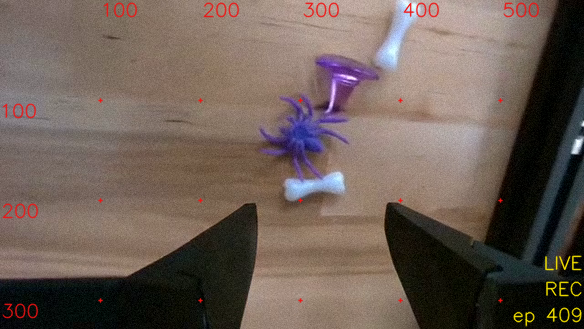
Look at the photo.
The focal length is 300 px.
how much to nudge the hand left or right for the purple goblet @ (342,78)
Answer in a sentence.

Laterally, the purple goblet @ (342,78) lies away from the gripper tips by 0.6 cm to the right.

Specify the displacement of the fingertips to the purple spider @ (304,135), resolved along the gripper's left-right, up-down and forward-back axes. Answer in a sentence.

In the tool frame, the purple spider @ (304,135) is offset from the fingertips by 0.8 cm to the left, 2.6 cm up and 1.5 cm forward.

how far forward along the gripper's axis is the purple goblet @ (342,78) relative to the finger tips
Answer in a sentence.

The purple goblet @ (342,78) lies ahead of the gripper tips, along the gripper axis, by 1.9 cm.

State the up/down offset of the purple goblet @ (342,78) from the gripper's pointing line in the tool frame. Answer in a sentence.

In the end effector frame, the vertical misalignment between the approach axis and the purple goblet @ (342,78) is 4.7 cm up.

